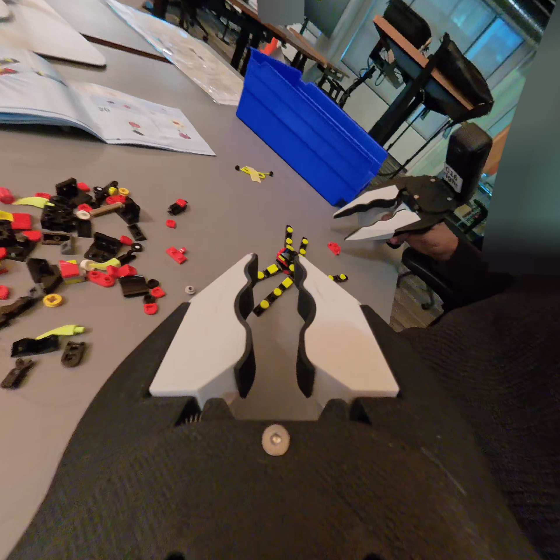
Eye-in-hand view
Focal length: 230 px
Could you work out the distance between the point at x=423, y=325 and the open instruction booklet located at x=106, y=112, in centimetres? 225.2 cm.
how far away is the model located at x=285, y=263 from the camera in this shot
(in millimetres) 262 mm.
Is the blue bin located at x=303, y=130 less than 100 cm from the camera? Yes.
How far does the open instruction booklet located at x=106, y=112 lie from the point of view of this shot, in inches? 10.3 in.
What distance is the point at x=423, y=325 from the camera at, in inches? 76.7 in.
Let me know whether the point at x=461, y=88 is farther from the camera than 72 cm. Yes.
